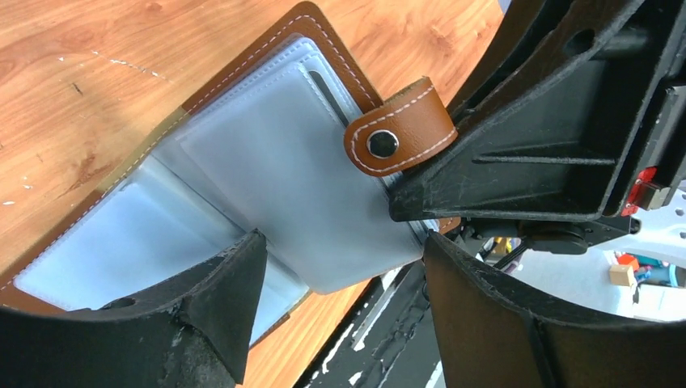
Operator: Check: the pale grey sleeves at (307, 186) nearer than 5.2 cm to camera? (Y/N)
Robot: N
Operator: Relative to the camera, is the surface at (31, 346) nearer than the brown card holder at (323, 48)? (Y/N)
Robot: Y
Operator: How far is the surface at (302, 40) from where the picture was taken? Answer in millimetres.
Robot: 101 mm
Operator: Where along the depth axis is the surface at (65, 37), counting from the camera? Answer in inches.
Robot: 7.6 in
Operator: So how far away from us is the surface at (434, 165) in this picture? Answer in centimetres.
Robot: 12.1 cm
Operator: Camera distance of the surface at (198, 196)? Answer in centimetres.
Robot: 12.4 cm
